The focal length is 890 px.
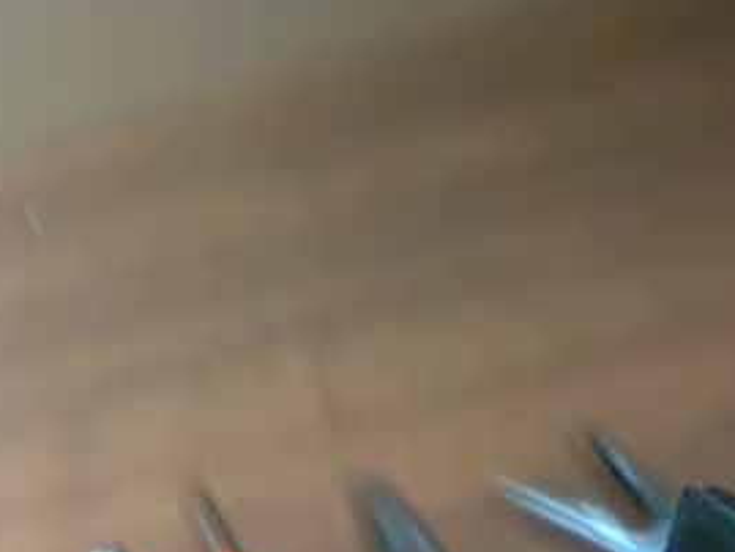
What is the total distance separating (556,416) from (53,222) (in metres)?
0.32

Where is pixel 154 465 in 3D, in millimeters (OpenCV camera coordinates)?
(-86, 76, 356)

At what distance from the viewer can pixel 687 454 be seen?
332 mm

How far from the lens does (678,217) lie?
44.0 centimetres

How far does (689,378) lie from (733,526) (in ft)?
0.93

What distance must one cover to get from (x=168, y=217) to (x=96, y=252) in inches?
1.82

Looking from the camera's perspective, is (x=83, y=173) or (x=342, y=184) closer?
(x=342, y=184)

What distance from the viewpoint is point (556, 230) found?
443mm

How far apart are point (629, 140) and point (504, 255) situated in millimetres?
118

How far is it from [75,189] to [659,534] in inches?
15.42

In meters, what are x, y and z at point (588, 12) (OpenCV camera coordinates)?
(0.154, -0.187, 0.640)

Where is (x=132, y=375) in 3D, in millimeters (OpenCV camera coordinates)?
(-108, 46, 401)

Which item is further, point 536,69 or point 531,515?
point 536,69

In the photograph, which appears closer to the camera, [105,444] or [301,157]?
[105,444]

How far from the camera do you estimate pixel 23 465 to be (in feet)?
1.20

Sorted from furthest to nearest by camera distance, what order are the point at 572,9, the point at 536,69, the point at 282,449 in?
1. the point at 572,9
2. the point at 536,69
3. the point at 282,449

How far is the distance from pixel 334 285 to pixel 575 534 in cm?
16.7

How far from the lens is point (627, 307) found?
39.5 cm

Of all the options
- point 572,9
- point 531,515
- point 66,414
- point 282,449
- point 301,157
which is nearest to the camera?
point 531,515

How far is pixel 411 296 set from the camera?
420 millimetres

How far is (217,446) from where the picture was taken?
360mm

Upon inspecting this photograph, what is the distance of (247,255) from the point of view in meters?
0.46

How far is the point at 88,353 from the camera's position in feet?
1.37
